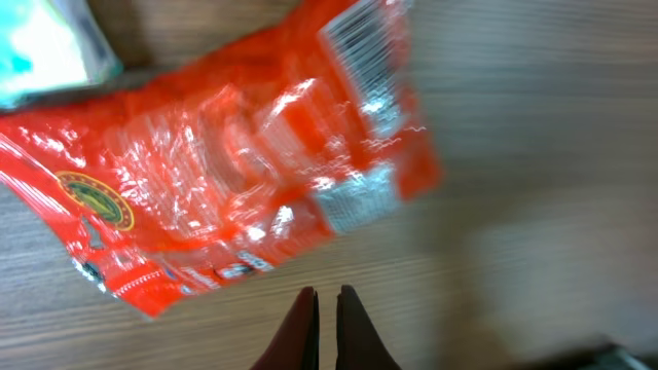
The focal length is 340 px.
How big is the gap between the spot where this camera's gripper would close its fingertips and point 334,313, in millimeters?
152

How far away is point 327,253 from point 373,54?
128 millimetres

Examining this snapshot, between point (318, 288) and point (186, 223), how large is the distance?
0.118 metres

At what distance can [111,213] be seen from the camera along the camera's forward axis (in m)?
0.117

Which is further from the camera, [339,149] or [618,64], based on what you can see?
[618,64]

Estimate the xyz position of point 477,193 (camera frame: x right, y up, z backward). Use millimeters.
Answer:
(94, -5, -213)

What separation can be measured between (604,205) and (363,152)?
25.4 centimetres

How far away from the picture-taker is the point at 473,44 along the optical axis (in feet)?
0.515

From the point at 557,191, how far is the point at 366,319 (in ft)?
0.743

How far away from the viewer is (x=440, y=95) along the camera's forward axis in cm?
16.6

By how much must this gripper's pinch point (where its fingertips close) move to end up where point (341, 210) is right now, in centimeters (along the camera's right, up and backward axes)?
(0.6, 2.4, -4.1)

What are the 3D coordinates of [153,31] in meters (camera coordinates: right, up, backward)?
(-0.063, 0.055, -0.118)

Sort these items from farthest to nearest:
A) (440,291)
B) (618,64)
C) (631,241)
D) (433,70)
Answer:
(631,241), (440,291), (618,64), (433,70)

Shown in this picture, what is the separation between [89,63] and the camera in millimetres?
107

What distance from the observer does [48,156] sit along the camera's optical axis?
0.106 m

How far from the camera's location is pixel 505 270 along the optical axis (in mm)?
273

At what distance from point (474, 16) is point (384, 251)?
13.9 centimetres

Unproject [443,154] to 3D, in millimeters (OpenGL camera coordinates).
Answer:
(64, 18, -187)

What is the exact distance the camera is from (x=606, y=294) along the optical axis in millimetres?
365

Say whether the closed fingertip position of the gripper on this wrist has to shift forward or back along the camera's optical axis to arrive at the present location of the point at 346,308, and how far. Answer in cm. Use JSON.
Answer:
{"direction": "back", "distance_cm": 1.8}

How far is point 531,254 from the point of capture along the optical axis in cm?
27.1

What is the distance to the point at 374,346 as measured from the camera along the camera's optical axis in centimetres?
6.2

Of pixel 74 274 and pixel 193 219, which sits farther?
pixel 74 274

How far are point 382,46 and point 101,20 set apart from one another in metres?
0.095

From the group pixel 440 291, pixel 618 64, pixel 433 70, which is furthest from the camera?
pixel 440 291

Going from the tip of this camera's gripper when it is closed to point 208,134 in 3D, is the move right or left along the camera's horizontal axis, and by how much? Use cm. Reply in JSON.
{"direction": "left", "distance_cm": 3.8}

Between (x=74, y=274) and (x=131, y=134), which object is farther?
(x=74, y=274)
